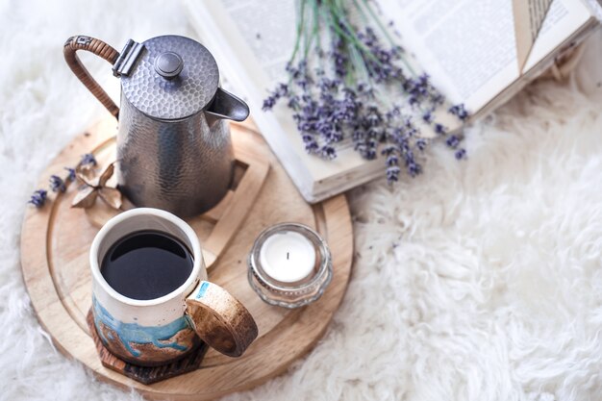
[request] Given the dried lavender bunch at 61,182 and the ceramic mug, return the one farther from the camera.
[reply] Probably the dried lavender bunch.
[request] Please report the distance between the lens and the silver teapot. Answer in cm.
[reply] Looks like 85.2cm.
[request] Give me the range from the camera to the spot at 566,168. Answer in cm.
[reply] 105.6cm.
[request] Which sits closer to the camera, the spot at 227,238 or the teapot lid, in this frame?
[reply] That would be the teapot lid.
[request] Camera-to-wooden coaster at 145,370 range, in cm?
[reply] Estimated at 92.2cm.
